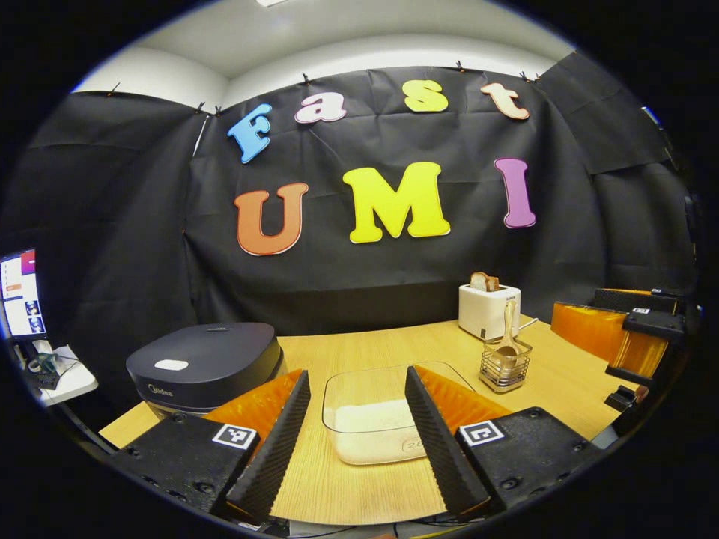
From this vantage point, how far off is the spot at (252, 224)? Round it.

78 cm.

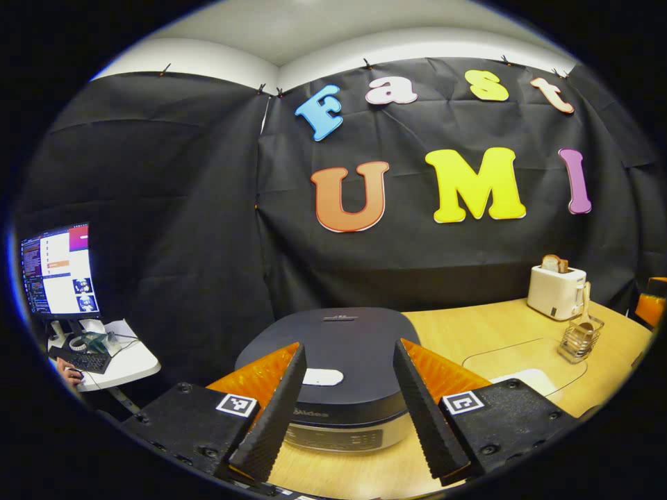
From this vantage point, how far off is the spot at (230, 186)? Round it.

81 cm.

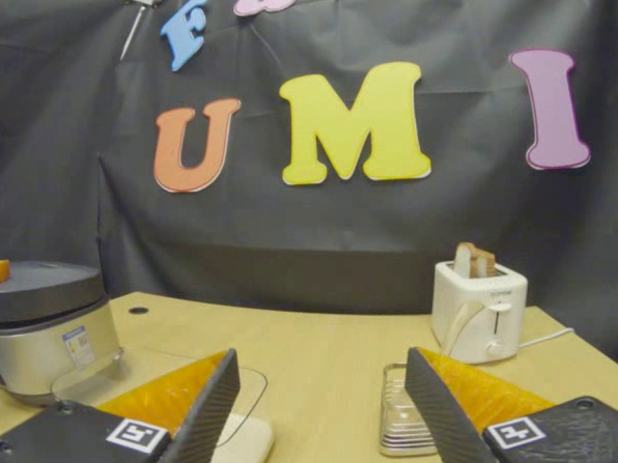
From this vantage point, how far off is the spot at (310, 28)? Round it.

77 cm.

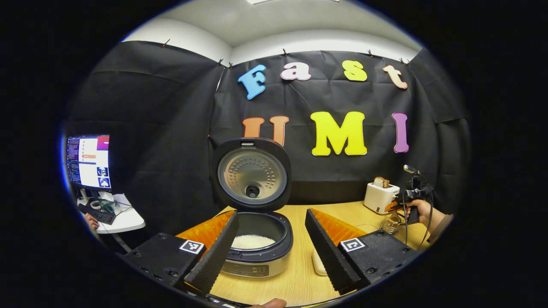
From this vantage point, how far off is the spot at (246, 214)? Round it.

35 cm.

